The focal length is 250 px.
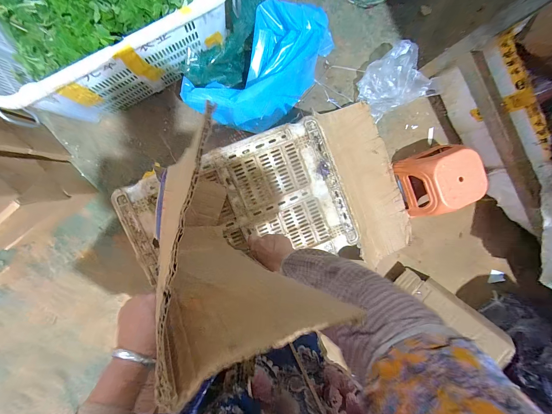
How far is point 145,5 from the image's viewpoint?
2.244 feet

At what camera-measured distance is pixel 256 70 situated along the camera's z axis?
882 millimetres

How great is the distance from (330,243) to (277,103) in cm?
52.4

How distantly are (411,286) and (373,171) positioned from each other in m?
0.508

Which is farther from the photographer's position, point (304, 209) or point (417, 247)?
point (417, 247)

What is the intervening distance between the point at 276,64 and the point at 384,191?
67.4cm

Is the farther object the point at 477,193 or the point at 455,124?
the point at 455,124

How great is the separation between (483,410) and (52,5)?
3.843 ft

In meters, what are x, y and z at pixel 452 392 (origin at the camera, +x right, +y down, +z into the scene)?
(0.113, 0.119, 0.157)

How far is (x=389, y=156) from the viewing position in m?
1.072

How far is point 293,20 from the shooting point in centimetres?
83.2

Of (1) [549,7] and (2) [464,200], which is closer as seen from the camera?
(1) [549,7]

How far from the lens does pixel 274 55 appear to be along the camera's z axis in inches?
34.35

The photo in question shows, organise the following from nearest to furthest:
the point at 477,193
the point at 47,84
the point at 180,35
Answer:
the point at 47,84 < the point at 180,35 < the point at 477,193

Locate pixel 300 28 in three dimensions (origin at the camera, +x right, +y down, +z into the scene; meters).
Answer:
(0.082, -0.599, 0.823)

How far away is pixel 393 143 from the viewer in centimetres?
107.1

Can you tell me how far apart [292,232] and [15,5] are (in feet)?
3.299

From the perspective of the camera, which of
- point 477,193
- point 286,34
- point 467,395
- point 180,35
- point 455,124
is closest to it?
point 467,395

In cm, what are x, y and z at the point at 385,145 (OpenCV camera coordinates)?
(47.4, -26.9, 106.6)

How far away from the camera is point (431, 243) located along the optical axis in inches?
48.32

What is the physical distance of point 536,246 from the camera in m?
0.987

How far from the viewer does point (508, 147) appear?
0.895 m
